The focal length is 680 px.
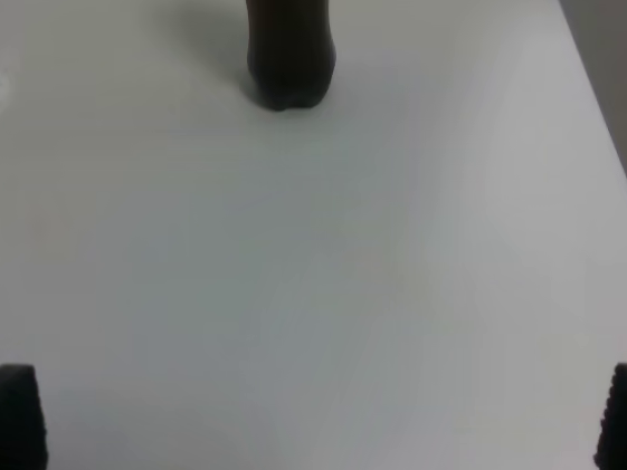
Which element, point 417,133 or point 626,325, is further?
point 417,133

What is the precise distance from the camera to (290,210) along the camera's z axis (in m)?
0.453

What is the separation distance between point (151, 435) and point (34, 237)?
0.159 m

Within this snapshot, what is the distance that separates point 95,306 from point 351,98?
23.9 cm

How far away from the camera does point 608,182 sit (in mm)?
466

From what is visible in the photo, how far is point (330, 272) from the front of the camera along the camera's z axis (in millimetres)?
425

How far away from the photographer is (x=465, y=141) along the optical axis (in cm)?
48.8

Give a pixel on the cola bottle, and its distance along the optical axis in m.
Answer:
(290,44), 0.450 m

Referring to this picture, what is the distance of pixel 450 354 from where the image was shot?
1.292ft

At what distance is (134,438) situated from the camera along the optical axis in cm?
36.7

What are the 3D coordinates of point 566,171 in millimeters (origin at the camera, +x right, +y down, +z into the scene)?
(173, -44, 471)

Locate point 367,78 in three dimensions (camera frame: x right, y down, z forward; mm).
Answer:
(41, -120, 526)

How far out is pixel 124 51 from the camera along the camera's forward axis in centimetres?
54.3

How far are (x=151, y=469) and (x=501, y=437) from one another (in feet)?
0.613

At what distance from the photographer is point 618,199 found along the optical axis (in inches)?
18.01

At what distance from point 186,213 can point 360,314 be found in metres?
0.136

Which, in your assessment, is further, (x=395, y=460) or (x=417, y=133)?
(x=417, y=133)
